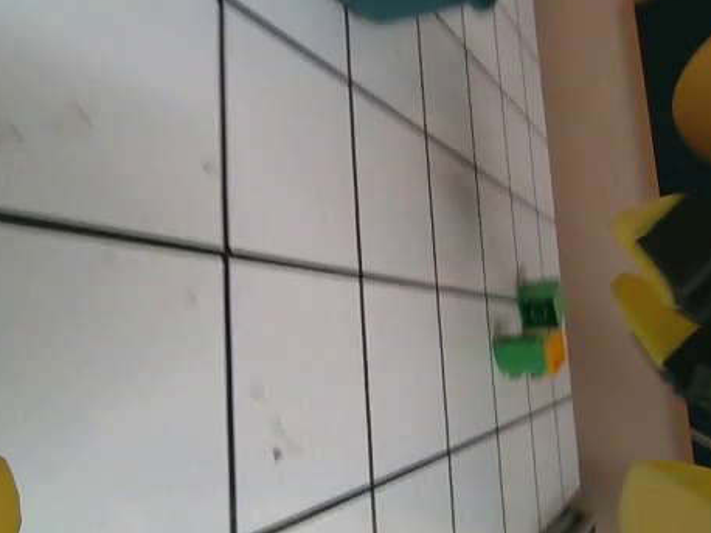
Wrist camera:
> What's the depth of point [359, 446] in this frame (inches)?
11.1
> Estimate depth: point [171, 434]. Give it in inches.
7.3
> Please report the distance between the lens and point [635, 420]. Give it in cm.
72.4
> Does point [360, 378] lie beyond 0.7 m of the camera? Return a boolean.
false
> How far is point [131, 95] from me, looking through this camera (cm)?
18.5
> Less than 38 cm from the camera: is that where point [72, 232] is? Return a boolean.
true
